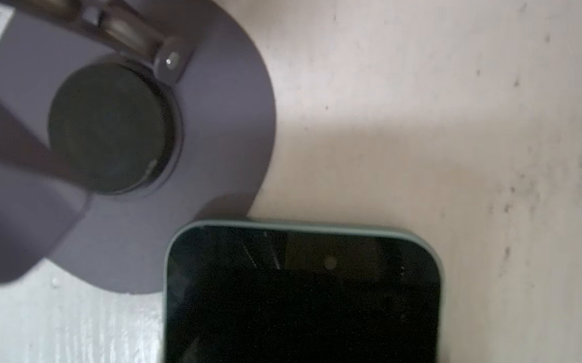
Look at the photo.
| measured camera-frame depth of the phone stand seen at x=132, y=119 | 96 millimeters. |
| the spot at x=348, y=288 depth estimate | 90 millimeters. |
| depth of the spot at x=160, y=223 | 102 millimeters. |
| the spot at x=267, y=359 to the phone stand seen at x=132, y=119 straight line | 71 millimeters. |
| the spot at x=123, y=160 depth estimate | 96 millimeters. |
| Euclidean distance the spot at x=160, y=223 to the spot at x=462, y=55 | 94 millimeters. |
